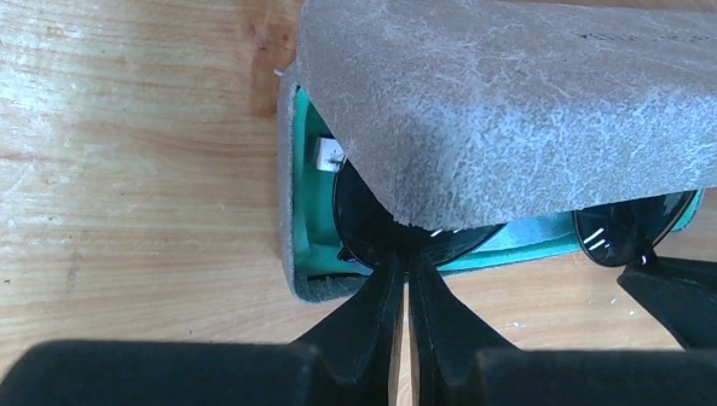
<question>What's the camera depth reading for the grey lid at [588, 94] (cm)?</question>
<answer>7 centimeters</answer>
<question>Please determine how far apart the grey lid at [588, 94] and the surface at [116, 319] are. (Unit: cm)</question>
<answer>13 centimeters</answer>
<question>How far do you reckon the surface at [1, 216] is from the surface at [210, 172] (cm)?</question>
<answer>5 centimeters</answer>
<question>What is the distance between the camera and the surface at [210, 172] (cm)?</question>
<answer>14 centimeters</answer>
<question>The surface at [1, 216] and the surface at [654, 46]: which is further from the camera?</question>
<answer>The surface at [1, 216]</answer>
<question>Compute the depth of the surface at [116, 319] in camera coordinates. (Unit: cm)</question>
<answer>15 centimeters</answer>
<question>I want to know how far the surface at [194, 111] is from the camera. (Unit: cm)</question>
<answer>13 centimeters</answer>
